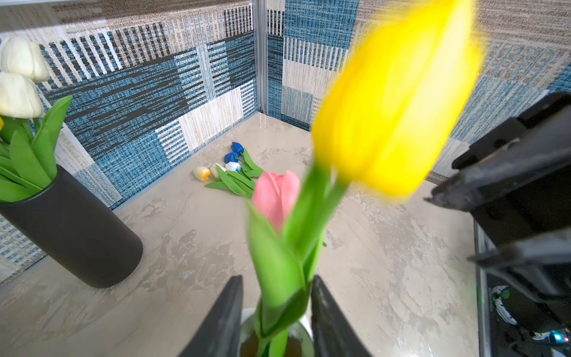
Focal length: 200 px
How far is the black vase from where the fingertips are?
32.6 centimetres

